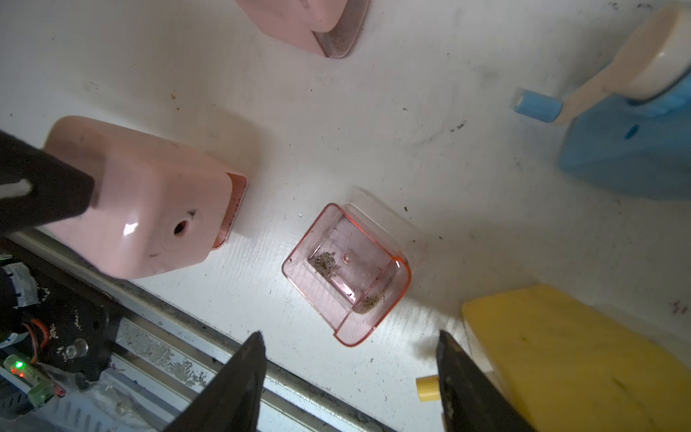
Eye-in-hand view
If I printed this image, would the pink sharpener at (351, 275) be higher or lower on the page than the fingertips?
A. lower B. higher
B. higher

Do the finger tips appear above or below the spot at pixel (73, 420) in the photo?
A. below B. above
B. above

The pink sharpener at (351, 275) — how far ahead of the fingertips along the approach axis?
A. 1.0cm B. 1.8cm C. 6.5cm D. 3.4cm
C. 6.5cm

